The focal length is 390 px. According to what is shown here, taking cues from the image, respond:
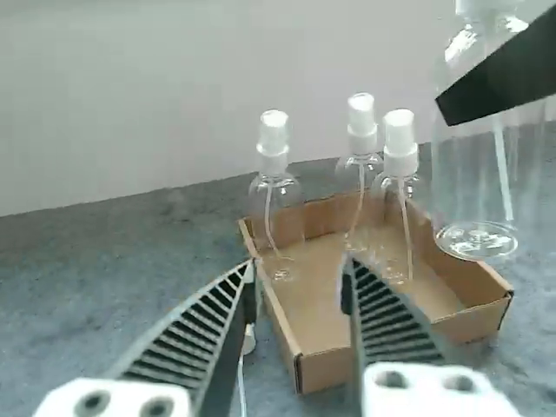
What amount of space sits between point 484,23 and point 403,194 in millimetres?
147

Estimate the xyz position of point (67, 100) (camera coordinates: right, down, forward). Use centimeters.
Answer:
(-21.6, -11.1, 40.5)

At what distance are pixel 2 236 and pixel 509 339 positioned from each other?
480 mm

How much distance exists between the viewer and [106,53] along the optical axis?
38.8 centimetres

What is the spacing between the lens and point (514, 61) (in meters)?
0.116

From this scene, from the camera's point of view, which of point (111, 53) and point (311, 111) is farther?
point (311, 111)

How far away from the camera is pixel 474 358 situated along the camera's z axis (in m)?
0.262

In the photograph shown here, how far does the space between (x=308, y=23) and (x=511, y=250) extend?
335 mm

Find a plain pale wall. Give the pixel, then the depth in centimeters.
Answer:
[174,86], 42.0 centimeters

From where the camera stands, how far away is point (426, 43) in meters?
0.457

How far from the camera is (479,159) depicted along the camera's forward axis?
15.8 centimetres

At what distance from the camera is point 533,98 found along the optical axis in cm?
11.6

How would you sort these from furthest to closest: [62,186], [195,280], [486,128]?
[62,186], [195,280], [486,128]

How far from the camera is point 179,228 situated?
40.9 cm

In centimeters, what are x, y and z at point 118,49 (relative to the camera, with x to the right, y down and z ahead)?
(-15.7, -15.6, 38.8)

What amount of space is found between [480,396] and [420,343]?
0.70 inches

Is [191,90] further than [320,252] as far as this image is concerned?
Yes

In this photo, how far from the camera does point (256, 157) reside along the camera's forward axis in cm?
48.8
